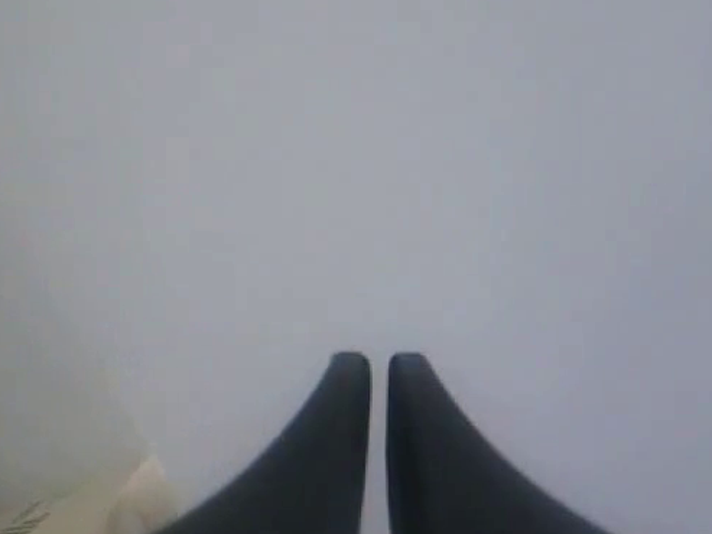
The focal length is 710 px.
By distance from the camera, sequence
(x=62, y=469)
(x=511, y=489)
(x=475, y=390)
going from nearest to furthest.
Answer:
(x=511, y=489) → (x=475, y=390) → (x=62, y=469)

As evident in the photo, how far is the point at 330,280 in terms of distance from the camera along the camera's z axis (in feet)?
1.699

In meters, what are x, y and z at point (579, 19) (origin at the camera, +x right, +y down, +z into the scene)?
(0.144, -0.160, 0.449)

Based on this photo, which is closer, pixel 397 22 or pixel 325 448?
pixel 325 448

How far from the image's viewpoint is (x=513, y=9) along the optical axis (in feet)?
1.494

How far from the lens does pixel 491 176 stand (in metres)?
0.476

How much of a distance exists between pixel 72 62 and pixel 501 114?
316mm

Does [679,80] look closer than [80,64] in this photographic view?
Yes

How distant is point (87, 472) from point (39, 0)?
0.372 meters

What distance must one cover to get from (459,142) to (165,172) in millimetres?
219

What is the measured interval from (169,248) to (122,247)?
40 millimetres

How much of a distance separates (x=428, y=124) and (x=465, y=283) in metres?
0.113

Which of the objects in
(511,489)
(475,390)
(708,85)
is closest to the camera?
(511,489)

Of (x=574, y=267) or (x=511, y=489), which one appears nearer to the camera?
(x=511, y=489)

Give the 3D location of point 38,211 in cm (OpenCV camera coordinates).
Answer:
(-24.6, -4.4, 56.9)

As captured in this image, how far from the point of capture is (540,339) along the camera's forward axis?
0.491 meters

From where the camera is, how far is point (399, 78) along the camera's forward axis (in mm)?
478

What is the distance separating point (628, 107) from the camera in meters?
0.452

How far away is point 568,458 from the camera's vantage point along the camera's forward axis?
500 millimetres

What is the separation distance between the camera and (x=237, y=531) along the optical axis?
6.6 cm

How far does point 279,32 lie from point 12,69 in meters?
0.214

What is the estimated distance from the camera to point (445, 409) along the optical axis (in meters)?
0.095

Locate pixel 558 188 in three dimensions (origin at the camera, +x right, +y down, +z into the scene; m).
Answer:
(0.136, -0.053, 0.469)
